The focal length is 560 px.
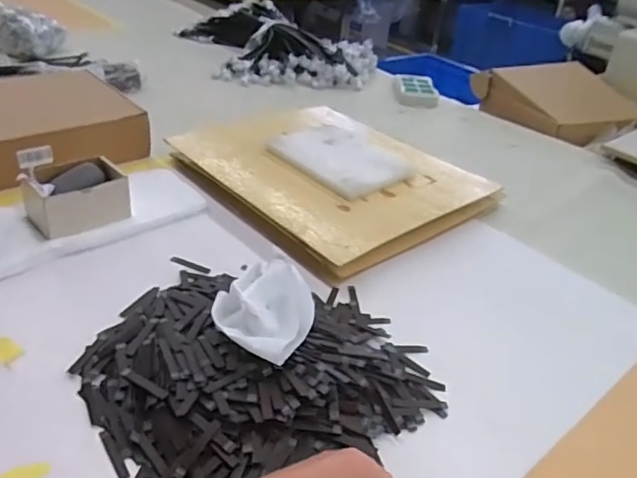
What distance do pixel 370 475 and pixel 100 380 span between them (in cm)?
31.2

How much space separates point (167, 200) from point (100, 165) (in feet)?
0.352

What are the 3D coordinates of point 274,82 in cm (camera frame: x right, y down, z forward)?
(-10.8, -38.3, 137.8)

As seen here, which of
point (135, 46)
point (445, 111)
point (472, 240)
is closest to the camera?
point (472, 240)

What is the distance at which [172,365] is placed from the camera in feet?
1.878

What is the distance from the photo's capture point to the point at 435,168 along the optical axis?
98.5 centimetres

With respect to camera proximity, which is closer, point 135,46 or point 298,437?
point 298,437

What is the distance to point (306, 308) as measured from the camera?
2.015ft

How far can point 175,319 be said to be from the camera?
639 mm

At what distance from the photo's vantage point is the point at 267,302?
2.041 ft

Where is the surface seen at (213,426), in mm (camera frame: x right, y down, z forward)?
(-97, 174, 524)

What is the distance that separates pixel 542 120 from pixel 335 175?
0.653 metres

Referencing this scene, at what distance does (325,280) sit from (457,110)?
77.8 cm

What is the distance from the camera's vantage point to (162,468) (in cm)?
50.4

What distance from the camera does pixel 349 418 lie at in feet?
1.819

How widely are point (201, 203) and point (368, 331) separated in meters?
0.354

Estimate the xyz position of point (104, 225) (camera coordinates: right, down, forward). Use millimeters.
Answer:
(-304, -19, 801)

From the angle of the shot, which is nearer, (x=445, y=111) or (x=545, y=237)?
(x=545, y=237)

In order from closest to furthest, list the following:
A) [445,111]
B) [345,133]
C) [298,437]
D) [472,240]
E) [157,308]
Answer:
[298,437] → [157,308] → [472,240] → [345,133] → [445,111]

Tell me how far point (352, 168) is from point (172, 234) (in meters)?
0.307

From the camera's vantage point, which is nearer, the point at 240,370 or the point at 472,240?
the point at 240,370

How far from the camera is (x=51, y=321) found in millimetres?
726

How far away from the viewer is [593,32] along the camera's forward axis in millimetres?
1675
